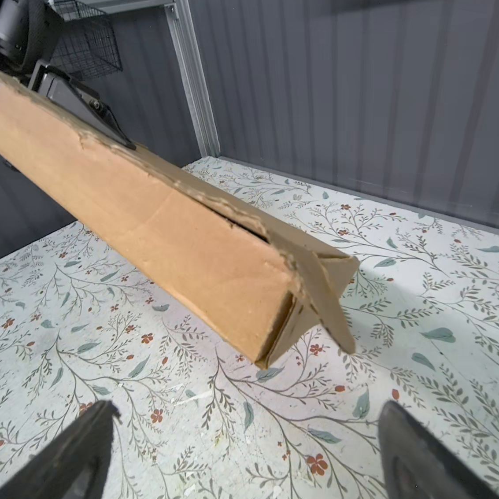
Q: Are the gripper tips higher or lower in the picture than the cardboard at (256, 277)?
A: The gripper tips are lower in the picture.
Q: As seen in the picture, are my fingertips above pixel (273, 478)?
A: Yes.
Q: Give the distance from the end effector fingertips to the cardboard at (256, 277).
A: 2.1 in in a straight line.
